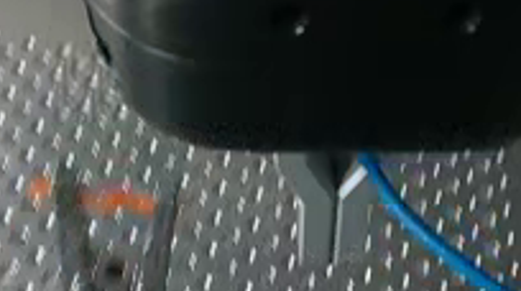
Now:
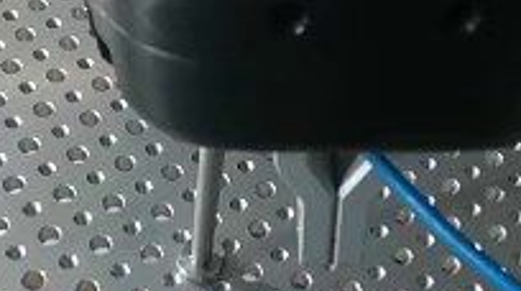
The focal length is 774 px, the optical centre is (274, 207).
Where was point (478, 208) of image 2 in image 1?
out of view
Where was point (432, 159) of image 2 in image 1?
out of view
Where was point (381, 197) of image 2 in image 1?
out of view
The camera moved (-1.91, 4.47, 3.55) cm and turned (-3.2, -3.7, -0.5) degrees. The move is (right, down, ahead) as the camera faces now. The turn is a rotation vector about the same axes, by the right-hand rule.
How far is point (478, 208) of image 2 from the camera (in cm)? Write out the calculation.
In image 1: out of view, so can't triangulate
Depth ~ 33.7 cm
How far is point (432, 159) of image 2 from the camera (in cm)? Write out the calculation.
In image 1: out of view, so can't triangulate
Depth ~ 34.9 cm
